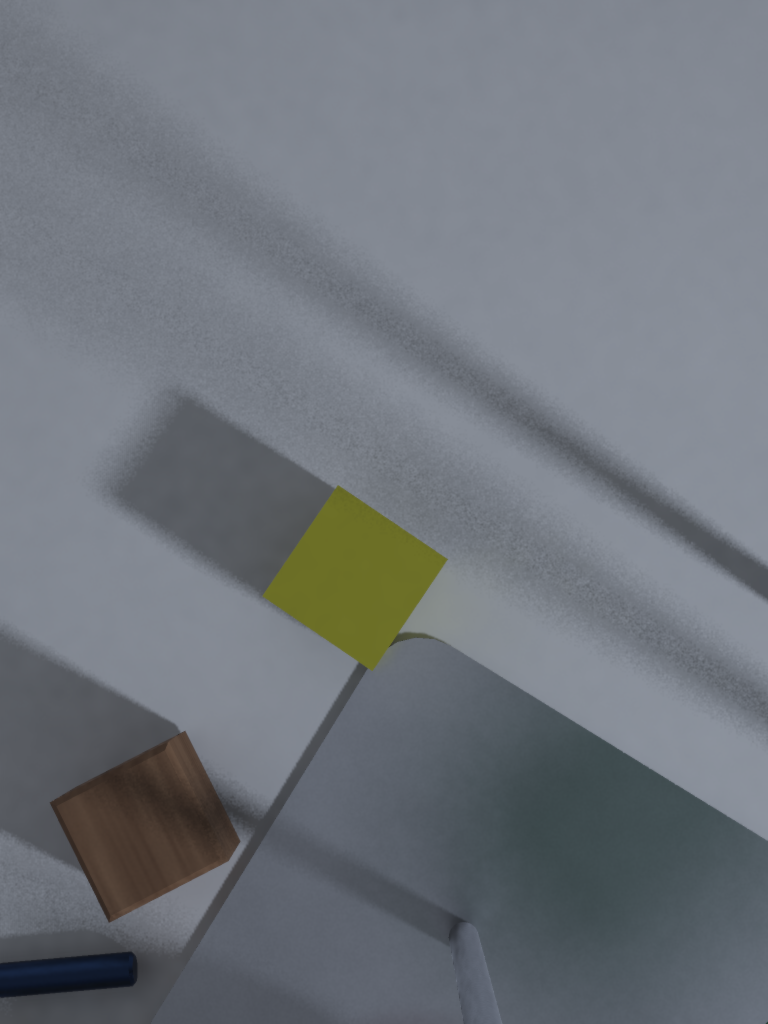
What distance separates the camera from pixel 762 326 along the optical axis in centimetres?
39.3

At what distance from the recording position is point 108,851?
0.353 meters

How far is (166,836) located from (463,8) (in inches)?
9.09

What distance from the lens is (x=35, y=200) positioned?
0.395 metres

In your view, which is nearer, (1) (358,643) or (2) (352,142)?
(1) (358,643)

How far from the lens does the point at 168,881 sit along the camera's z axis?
1.157 ft

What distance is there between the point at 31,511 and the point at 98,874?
0.322 feet

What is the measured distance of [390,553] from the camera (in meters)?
0.363

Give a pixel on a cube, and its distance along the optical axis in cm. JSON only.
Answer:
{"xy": [146, 826], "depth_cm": 35.3}

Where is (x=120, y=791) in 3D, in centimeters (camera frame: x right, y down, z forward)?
(-6.3, 6.7, 35.4)

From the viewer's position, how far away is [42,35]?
39.8cm

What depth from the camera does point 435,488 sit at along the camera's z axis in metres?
0.390

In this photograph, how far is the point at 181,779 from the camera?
1.163 ft

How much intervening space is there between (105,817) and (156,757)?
1.9cm

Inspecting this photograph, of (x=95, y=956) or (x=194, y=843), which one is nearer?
(x=194, y=843)

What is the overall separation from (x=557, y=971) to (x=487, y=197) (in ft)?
0.672

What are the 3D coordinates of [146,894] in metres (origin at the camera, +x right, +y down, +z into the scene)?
(-0.057, 0.092, 0.352)
